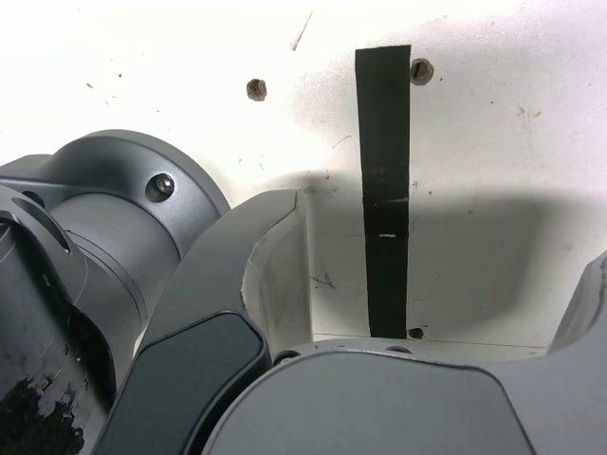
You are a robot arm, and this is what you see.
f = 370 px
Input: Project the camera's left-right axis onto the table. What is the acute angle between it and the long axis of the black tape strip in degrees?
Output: Around 82 degrees
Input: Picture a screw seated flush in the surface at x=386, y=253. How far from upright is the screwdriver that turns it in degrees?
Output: Around 0 degrees
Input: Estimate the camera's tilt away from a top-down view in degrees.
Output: Around 33 degrees
